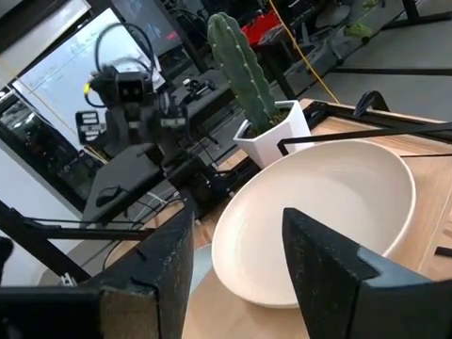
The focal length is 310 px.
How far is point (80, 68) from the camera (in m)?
3.107
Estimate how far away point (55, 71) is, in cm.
308.5
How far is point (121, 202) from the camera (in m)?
1.063
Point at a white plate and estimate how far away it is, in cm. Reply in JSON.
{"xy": [343, 180], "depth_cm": 29.7}
